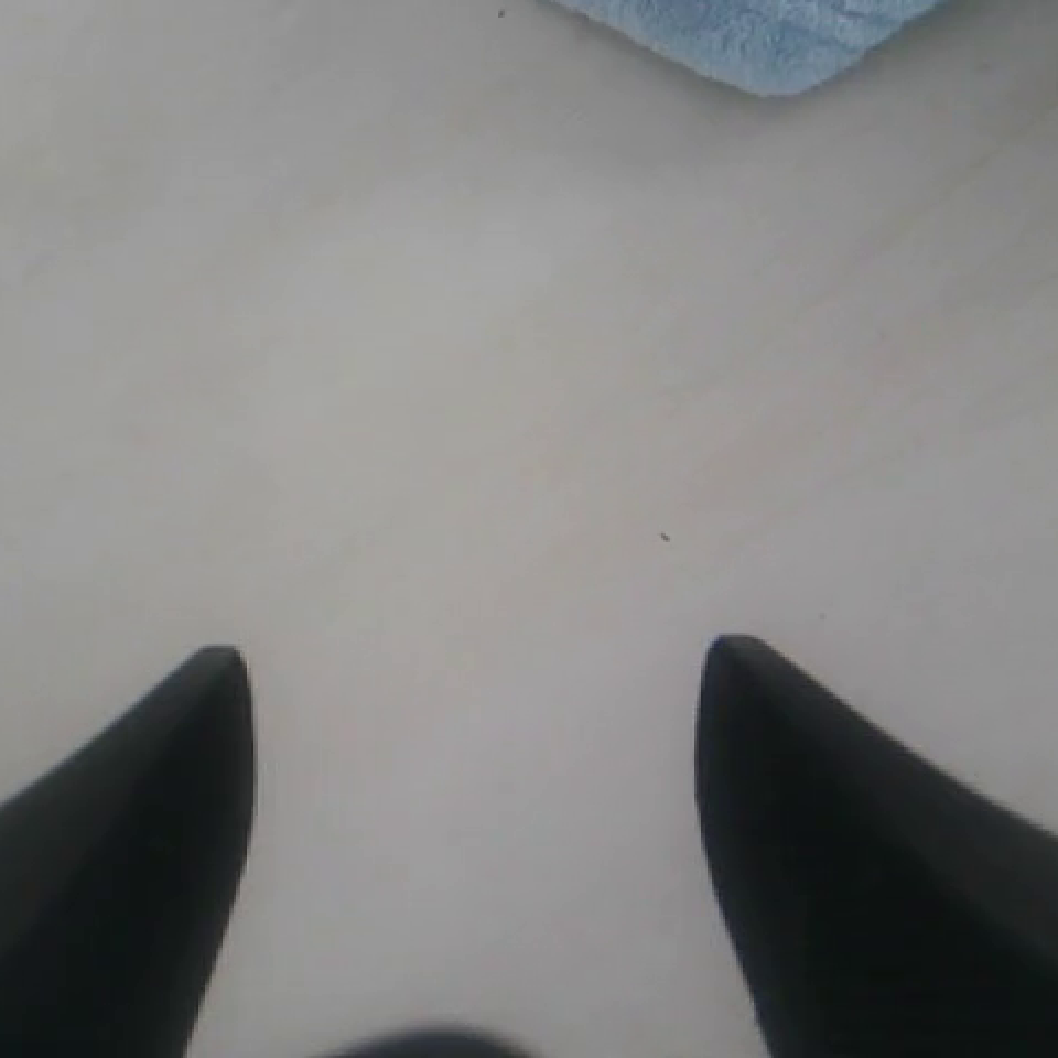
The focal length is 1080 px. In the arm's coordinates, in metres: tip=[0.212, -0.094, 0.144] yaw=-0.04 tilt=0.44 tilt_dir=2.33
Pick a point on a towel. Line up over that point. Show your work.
Towel: pixel (761, 45)
Where the gripper would land: (685, 577)
Offset right in the picture ≈ 0.016 m
Offset up in the picture ≈ 0.123 m
Picture right, in the arm's axes = (cos(yaw), sin(yaw)) = (cos(-0.04), sin(-0.04)) = (0.999, -0.040)
Picture up, in the arm's axes = (-sin(yaw), cos(yaw)) = (0.040, 0.999)
Move = offset right × picture right + offset up × picture up = 0.016 × (0.999, -0.040) + 0.123 × (0.040, 0.999) = (0.021, 0.122) m
New position = tip + move = (0.212, -0.094) + (0.021, 0.122) = (0.233, 0.028) m
Distance to move = √(0.021² + 0.122²) = 0.124 m
Already lined up (within 0.02 m)? 0.124 ≥ 0.02, so no
